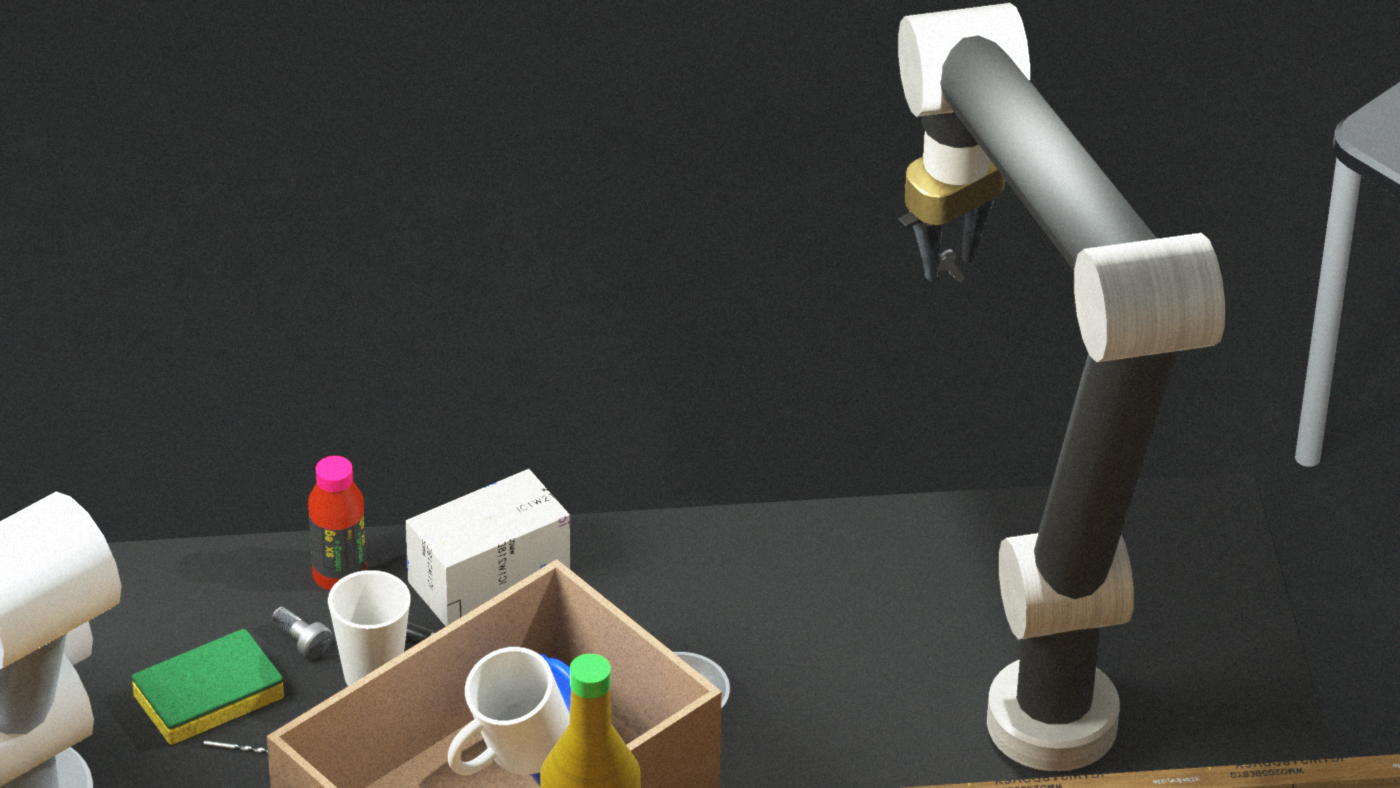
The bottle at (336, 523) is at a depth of 3.84 m.
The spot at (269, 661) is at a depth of 3.80 m.
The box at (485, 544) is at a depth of 3.84 m.
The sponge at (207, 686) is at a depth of 3.78 m.
